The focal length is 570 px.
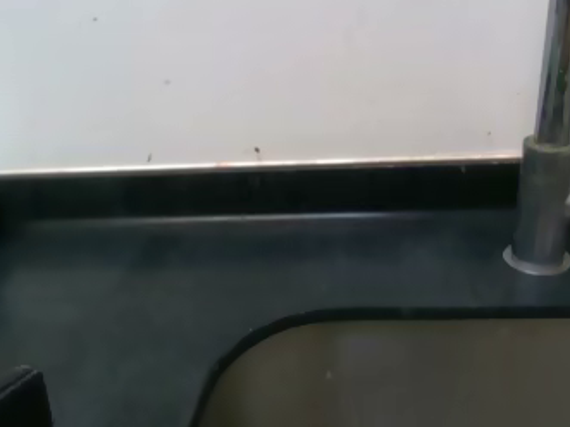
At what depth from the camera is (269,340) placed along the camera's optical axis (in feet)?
1.201

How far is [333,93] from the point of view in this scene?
0.480 metres

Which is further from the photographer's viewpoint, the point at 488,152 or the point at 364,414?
the point at 488,152

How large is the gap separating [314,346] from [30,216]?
1.071 ft

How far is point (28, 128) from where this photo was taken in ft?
1.739

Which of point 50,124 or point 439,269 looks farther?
point 50,124

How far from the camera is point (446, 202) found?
0.485 meters

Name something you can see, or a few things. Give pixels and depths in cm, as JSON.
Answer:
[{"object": "faucet", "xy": [565, 71], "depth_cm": 34.9}]

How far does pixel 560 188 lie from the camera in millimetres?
368

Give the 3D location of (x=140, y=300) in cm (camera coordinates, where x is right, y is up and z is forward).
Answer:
(-10.3, -6.3, 41.4)

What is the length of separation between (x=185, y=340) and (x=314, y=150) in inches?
8.44

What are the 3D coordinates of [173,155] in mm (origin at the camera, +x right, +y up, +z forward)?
(-101, 53, 523)

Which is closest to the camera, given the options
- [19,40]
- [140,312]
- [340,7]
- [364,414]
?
[364,414]

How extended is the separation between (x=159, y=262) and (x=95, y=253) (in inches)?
2.44

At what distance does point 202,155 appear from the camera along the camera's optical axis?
0.519 meters

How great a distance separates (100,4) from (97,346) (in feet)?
0.919

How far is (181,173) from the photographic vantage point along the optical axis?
51.1cm

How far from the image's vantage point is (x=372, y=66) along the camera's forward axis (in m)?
0.466
